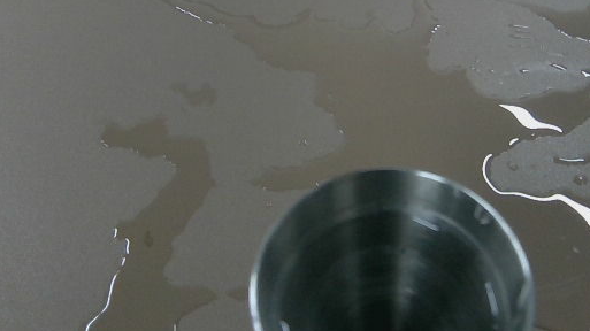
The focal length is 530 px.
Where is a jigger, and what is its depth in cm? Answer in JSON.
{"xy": [391, 276], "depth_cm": 11.8}
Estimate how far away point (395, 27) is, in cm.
33.1
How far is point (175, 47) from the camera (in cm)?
32.3
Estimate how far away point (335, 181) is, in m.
0.106
